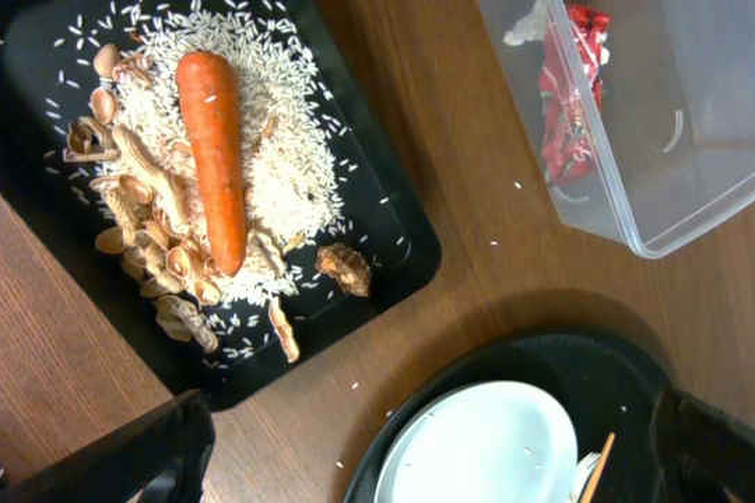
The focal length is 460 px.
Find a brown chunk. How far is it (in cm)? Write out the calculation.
Location: (343, 264)
Edge pixels: (320, 247), (370, 286)
Size in pixels = √((370 − 320)² + (286 − 247)²) = 63 px
Real size ≈ 4.3 cm
Depth = focal length × real size ÷ size in pixels = 460 × 4.3 ÷ 63 = 31.4 cm
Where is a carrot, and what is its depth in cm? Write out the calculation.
Location: (206, 76)
Edge pixels: (202, 52), (236, 271)
Size in pixels = √((236 − 202)² + (271 − 52)²) = 222 px
Real size ≈ 12.8 cm
Depth = focal length × real size ÷ size in pixels = 460 × 12.8 ÷ 222 = 26.5 cm
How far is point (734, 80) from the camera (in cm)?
35.7
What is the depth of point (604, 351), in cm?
41.6
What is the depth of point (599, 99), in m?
0.357
